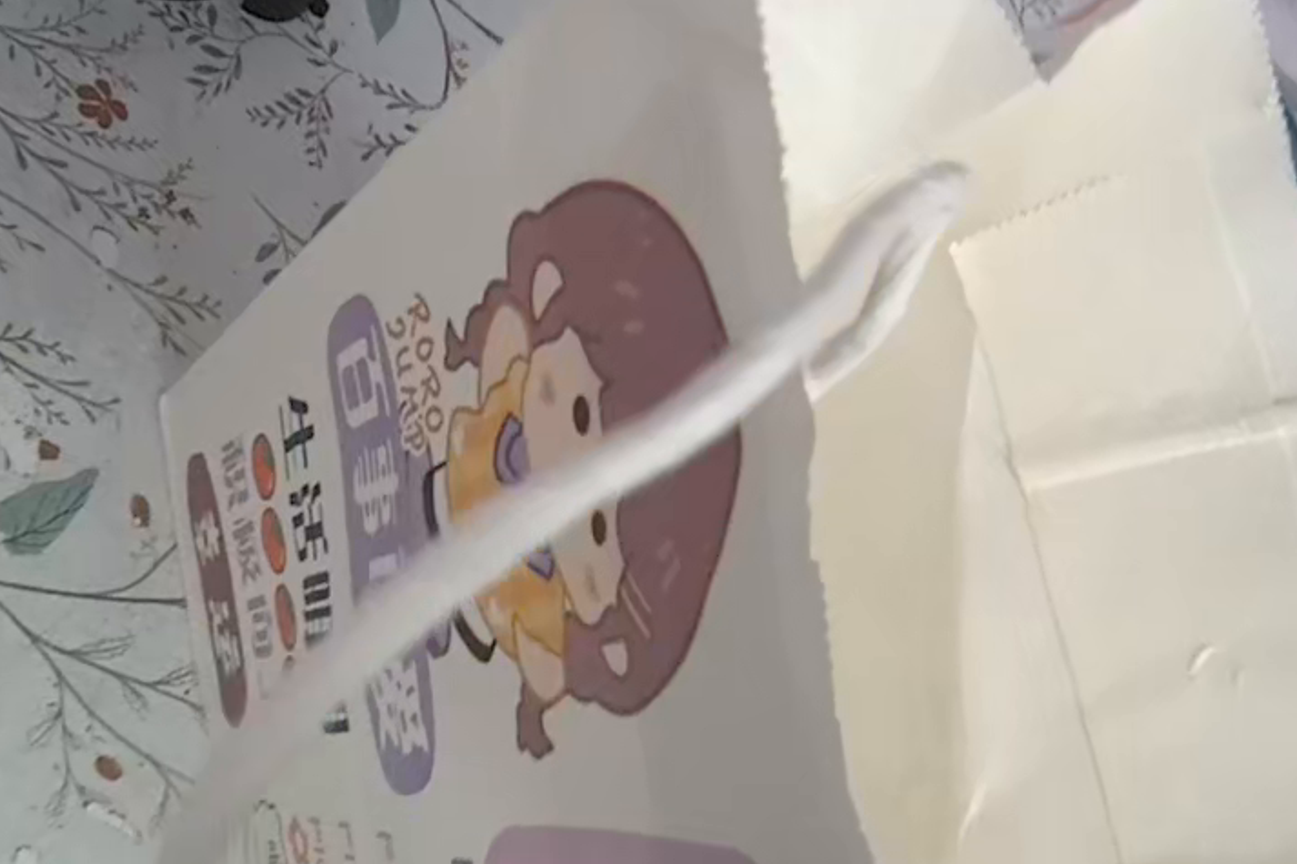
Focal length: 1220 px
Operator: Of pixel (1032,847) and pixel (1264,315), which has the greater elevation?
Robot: pixel (1264,315)
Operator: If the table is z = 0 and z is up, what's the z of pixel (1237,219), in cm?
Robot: 26.5
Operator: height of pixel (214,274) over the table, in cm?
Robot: 0.0
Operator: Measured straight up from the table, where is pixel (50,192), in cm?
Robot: 0.0
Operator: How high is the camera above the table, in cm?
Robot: 36.6
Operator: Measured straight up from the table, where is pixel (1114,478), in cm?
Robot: 23.6
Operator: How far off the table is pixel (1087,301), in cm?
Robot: 24.0
